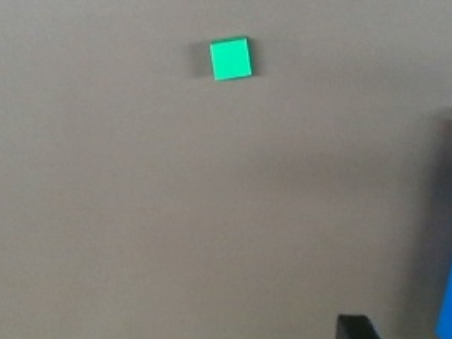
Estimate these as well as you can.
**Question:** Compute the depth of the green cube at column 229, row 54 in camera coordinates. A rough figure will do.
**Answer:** 0.58 m

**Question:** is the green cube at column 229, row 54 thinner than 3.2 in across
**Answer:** Yes

